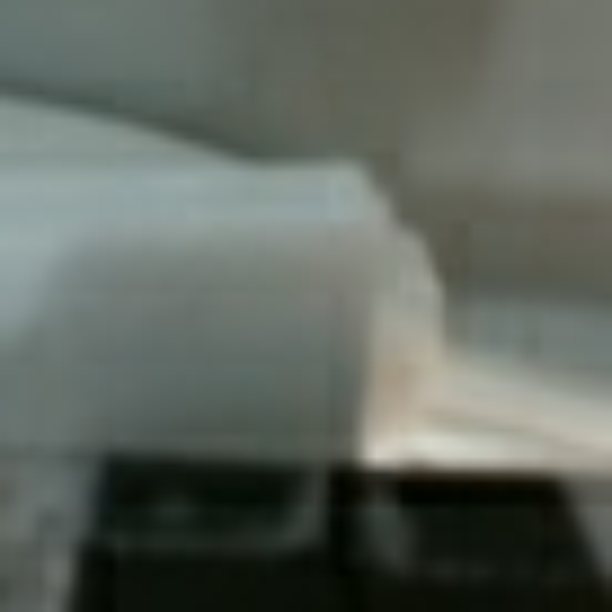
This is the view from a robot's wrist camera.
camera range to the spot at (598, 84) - 2.9 in
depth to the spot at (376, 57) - 2.8 in
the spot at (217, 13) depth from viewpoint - 2.8 in
